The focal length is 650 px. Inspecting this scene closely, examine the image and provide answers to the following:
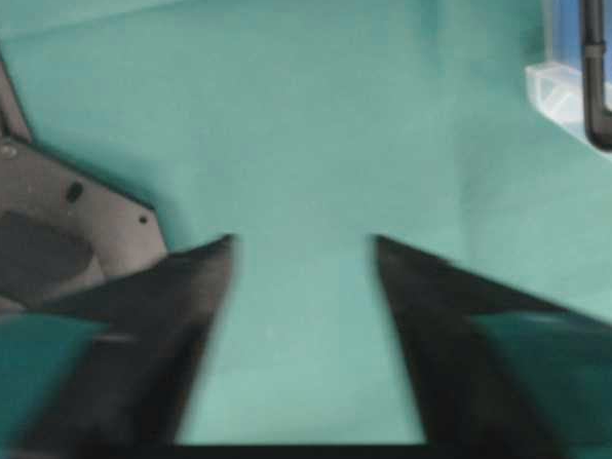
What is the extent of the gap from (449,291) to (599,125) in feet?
0.694

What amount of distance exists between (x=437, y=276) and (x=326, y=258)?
287mm

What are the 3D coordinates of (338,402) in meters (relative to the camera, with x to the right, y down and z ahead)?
(0.024, 0.126, 0.480)

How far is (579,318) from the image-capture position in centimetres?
10.1

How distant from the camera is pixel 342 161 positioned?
1.312ft

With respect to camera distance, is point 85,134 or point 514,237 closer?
point 85,134

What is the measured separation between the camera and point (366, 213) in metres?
0.417

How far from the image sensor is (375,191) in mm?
411

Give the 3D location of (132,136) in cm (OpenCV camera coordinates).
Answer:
(-10.1, -5.4, 37.9)

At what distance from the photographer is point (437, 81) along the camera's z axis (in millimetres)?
386

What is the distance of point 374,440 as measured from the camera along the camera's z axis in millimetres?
500

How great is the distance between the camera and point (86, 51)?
1.167ft

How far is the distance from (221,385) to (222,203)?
139 millimetres

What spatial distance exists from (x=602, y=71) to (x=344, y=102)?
14.3 centimetres

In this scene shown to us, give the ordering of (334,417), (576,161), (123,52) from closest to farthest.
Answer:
1. (123,52)
2. (576,161)
3. (334,417)

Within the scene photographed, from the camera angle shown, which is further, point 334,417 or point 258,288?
point 334,417

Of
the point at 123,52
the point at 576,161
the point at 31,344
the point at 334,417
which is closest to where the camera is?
the point at 31,344

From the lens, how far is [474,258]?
0.135 meters

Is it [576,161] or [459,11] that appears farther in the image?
[576,161]

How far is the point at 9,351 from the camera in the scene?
0.314 feet

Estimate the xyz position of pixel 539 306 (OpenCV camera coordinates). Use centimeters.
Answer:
(3.8, 1.3, 10.7)

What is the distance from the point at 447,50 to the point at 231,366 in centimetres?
25.1

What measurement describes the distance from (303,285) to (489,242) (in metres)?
0.127
